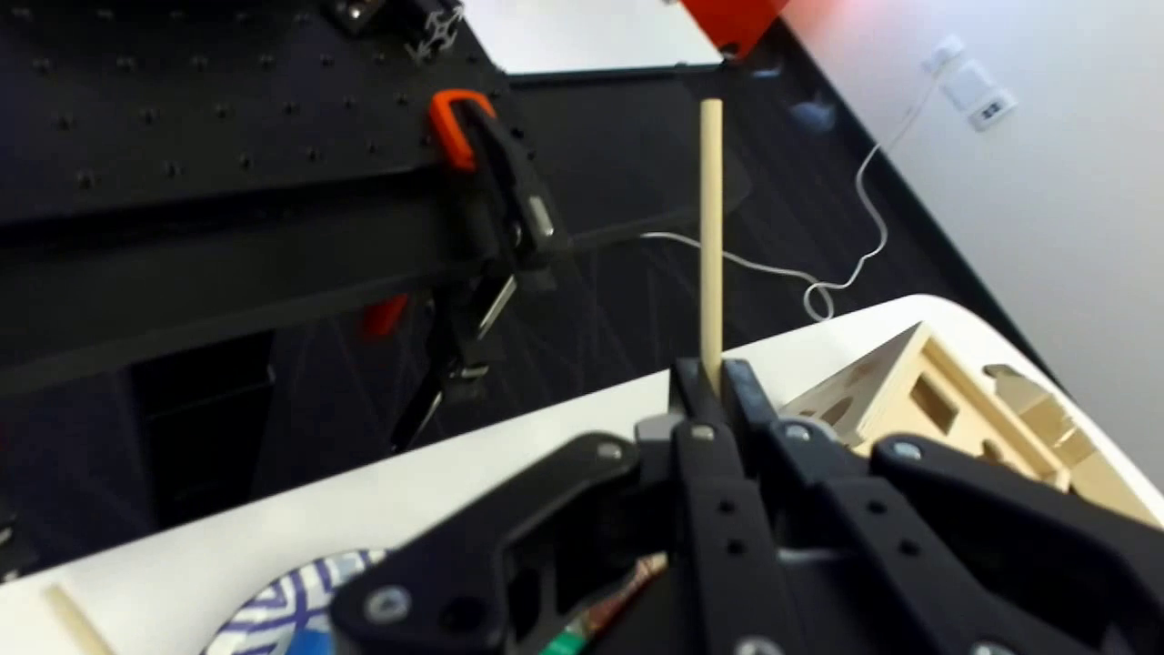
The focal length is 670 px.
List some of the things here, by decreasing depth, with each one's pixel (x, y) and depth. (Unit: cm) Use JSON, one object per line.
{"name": "white power outlet", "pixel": [952, 45], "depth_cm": 265.4}
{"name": "white power outlet", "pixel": [998, 103], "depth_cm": 254.7}
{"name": "wooden box", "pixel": [911, 383], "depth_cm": 44.7}
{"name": "black orange clamp", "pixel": [381, 319], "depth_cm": 43.3}
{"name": "white board", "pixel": [521, 37], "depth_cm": 39.1}
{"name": "black orange clamp", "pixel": [514, 214], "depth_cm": 27.7}

